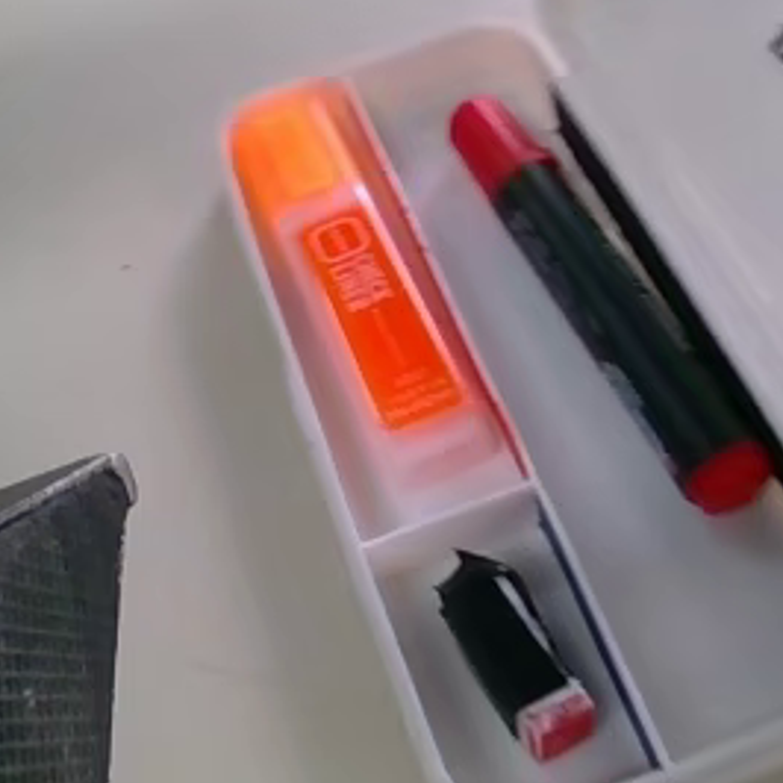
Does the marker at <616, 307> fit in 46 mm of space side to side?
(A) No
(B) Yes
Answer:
B
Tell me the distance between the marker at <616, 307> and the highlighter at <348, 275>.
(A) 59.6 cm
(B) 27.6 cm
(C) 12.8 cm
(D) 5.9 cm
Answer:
D
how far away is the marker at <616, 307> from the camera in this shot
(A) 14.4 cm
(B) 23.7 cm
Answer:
B
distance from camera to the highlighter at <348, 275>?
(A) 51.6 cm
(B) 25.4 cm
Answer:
B
